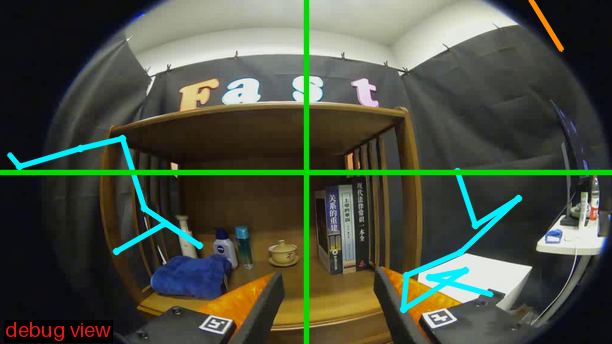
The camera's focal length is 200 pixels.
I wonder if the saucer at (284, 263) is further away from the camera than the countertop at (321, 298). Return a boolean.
True

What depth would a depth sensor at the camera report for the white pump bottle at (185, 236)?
44.6 centimeters

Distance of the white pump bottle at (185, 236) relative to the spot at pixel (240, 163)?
30.2 centimeters

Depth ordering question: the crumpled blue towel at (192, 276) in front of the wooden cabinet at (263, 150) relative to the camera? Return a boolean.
True

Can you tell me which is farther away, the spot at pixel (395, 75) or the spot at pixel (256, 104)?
The spot at pixel (395, 75)

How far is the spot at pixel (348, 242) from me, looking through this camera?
42.6 centimeters

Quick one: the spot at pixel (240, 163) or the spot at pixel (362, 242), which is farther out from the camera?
The spot at pixel (240, 163)

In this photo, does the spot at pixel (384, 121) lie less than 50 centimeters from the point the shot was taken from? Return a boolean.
True

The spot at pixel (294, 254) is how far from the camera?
50.5 centimeters

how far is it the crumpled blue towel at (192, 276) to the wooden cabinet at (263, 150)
39.5 centimeters

